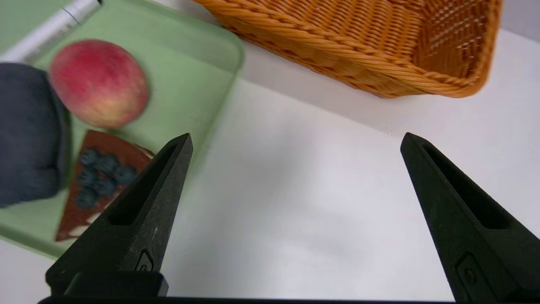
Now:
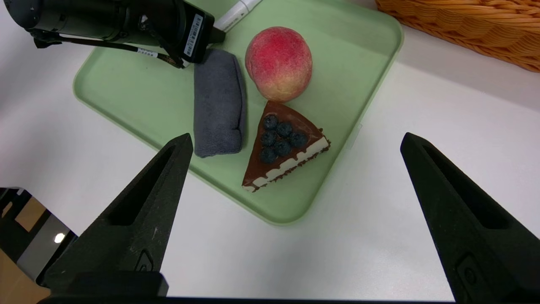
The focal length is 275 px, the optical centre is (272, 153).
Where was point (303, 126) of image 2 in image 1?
[134, 157]
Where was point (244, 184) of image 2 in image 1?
[57, 239]
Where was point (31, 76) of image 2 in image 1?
out of view
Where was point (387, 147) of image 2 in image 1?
[237, 168]
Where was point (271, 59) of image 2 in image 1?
[81, 80]
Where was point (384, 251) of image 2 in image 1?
[240, 280]
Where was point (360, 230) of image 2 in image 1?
[214, 263]
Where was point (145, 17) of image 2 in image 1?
out of view
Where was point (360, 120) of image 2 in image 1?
[206, 142]
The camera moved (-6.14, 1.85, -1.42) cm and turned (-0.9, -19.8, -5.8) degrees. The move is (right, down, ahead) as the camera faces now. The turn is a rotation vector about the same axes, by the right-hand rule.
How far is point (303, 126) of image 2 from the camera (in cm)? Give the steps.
Same point in image 1: (134, 157)
Lens distortion: small
With the camera's turn undone = (134, 157) rotated by (0.9, 19.8, 5.8) degrees = (239, 144)
Disparity in x = 239 - 303 = -64 px
Pixels from centre = 239 - 272 = -33 px
Depth = (focal length * move right - pixels from centre * move ahead) / disparity = (275 * (-6.14) - (-33) * (-1.42)) / (-64) = (-1688.5 - 46.86) / (-64) = -1735.36 / (-64) = 27.1 cm
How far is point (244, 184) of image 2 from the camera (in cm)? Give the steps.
Same point in image 1: (57, 239)
Lens distortion: small
With the camera's turn undone = (57, 239) rotated by (0.9, 19.8, 5.8) degrees = (176, 206)
Disparity in x = 176 - 244 = -68 px
Pixels from centre = 176 - 272 = -96 px
Depth = (focal length * move right - pixels from centre * move ahead) / disparity = (275 * (-6.14) - (-96) * (-1.42)) / (-68) = (-1688.5 - 136.32) / (-68) = -1824.82 / (-68) = 26.8 cm
